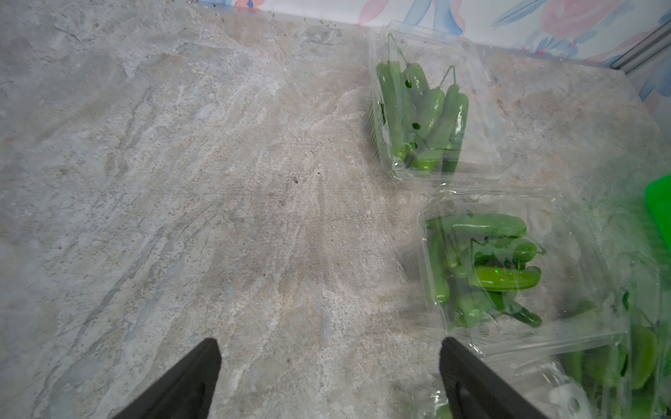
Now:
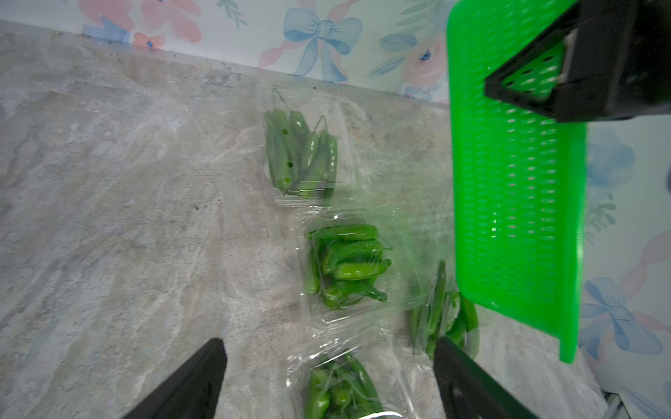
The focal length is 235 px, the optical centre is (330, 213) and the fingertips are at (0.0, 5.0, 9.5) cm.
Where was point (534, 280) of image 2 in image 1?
out of view
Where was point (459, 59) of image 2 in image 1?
out of view
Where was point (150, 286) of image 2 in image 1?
[248, 266]
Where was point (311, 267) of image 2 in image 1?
[437, 265]
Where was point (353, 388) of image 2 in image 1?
out of view
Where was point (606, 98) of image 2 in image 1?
out of view
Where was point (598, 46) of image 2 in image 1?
out of view
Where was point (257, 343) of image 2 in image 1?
[362, 353]
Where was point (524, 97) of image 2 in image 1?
out of view
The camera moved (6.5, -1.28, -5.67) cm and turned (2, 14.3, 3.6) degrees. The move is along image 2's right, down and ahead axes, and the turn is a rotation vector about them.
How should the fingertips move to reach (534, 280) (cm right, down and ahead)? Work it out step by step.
In image 1: out of view, so can't triangulate
Estimated depth ≈ 20.8 cm
Right of the camera ≈ 18.2 cm
Down from the camera ≈ 5.6 cm
From the fingertips = (right, down, depth) − fingertips = (18.2, 5.6, 20.8) − (0.0, 5.0, 9.5) = (18.2, 0.6, 11.3) cm
If I closed now, would that point be between the fingertips? no
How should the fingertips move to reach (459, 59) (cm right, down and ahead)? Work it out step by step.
In image 1: out of view, so can't triangulate
Estimated depth ≈ 23.2 cm
Right of the camera ≈ 12.8 cm
Down from the camera ≈ -14.3 cm
From the fingertips = (right, down, depth) − fingertips = (12.8, -14.3, 23.2) − (0.0, 5.0, 9.5) = (12.8, -19.3, 13.7) cm
If I closed now, would that point be between the fingertips? no
